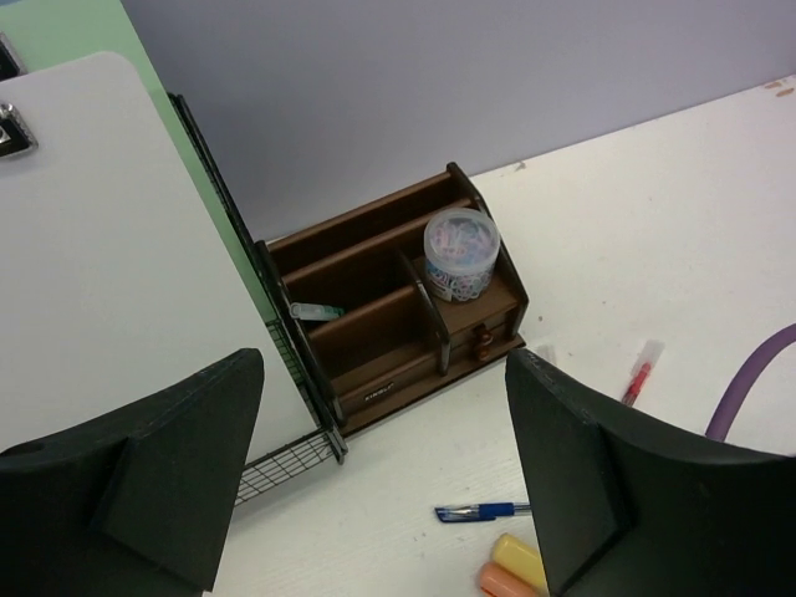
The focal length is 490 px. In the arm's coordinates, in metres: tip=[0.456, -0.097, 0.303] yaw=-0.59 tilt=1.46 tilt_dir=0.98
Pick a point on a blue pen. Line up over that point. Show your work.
Blue pen: pixel (476, 513)
Spot straight below the gripper: (409, 523)
Error right in the picture: about 0.057 m
Error up in the picture: about 0.007 m
Picture right, in the arm's axes = (cos(yaw), sin(yaw)) = (cos(-0.59), sin(-0.59)) = (0.831, -0.556)
Picture up, in the arm's axes = (-sin(yaw), cos(yaw)) = (0.556, 0.831)
Move = error right * picture right + error up * picture up = 0.057 * (0.831, -0.556) + 0.007 * (0.556, 0.831) = (0.051, -0.026) m
Target = tip + move = (0.456, -0.097) + (0.051, -0.026) = (0.507, -0.123) m
Distance to move = sqrt(0.051^2 + (-0.026)^2) = 0.057 m
Lined up to begin with (within 0.02 m)? 0.057 >= 0.02, so no
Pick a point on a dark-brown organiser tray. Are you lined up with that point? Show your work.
Dark-brown organiser tray: pixel (402, 342)
Spot straight below the gripper: (409, 523)
Error right in the picture: about -0.003 m
Error up in the picture: about 0.154 m
Picture right, in the arm's axes = (cos(yaw), sin(yaw)) = (cos(-0.59), sin(-0.59)) = (0.831, -0.556)
Picture up, in the arm's axes = (-sin(yaw), cos(yaw)) = (0.556, 0.831)
Move = error right * picture right + error up * picture up = -0.003 * (0.831, -0.556) + 0.154 * (0.556, 0.831) = (0.083, 0.130) m
Target = tip + move = (0.456, -0.097) + (0.083, 0.130) = (0.539, 0.033) m
Distance to move = sqrt(0.083^2 + 0.130^2) = 0.154 m
Lined up (within 0.02 m)? 0.154 >= 0.02, so no
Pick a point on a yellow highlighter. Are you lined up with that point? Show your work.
Yellow highlighter: pixel (515, 556)
Spot straight below the gripper: (409, 523)
Error right in the picture: about 0.083 m
Error up in the picture: about -0.027 m
Picture right, in the arm's axes = (cos(yaw), sin(yaw)) = (cos(-0.59), sin(-0.59)) = (0.831, -0.556)
Picture up, in the arm's axes = (-sin(yaw), cos(yaw)) = (0.556, 0.831)
Move = error right * picture right + error up * picture up = 0.083 * (0.831, -0.556) + (-0.027) * (0.556, 0.831) = (0.054, -0.069) m
Target = tip + move = (0.456, -0.097) + (0.054, -0.069) = (0.510, -0.166) m
Distance to move = sqrt(0.054^2 + (-0.069)^2) = 0.088 m
Lined up (within 0.02 m)? 0.088 >= 0.02, so no
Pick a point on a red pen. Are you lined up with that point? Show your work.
Red pen: pixel (651, 353)
Spot straight below the gripper: (409, 523)
Error right in the picture: about 0.240 m
Error up in the picture: about 0.149 m
Picture right, in the arm's axes = (cos(yaw), sin(yaw)) = (cos(-0.59), sin(-0.59)) = (0.831, -0.556)
Picture up, in the arm's axes = (-sin(yaw), cos(yaw)) = (0.556, 0.831)
Move = error right * picture right + error up * picture up = 0.240 * (0.831, -0.556) + 0.149 * (0.556, 0.831) = (0.282, -0.010) m
Target = tip + move = (0.456, -0.097) + (0.282, -0.010) = (0.738, -0.107) m
Distance to move = sqrt(0.282^2 + (-0.010)^2) = 0.282 m
Lined up (within 0.02 m)? 0.282 >= 0.02, so no
